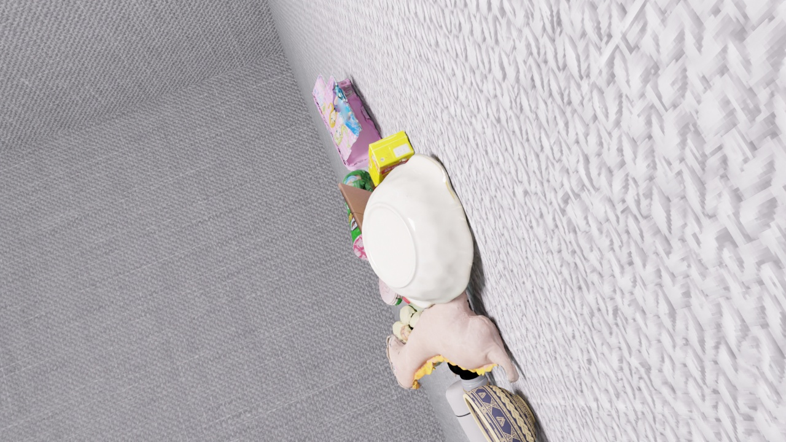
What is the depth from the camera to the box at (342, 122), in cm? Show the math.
Edge pixels: (319, 75), (365, 168)
Real size across the view ≈ 19.7 cm
Size in pixels = √((365 - 319)² + (168 - 75)²) = 104 px
Focal length ≈ 560 px
Distance from the camera = focal length · real size / size in pixels = 560 · 19.7 / 104 = 106.1 cm
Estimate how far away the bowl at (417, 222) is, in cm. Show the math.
Edge pixels: (419, 154), (419, 307)
Real size across the view ≈ 19.5 cm
Size in pixels = 307 - 154 = 153 px
Distance from the camera = focal length · real size / size in pixels = 560 · 19.5 / 153 = 71.4 cm
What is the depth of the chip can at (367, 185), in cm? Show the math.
Edge pixels: (353, 170), (367, 260)
Real size across the view ≈ 18.2 cm
Size in pixels = √((367 - 353)² + (260 - 170)²) = 91 px
Distance from the camera = focal length · real size / size in pixels = 560 · 18.2 / 91 = 112.0 cm
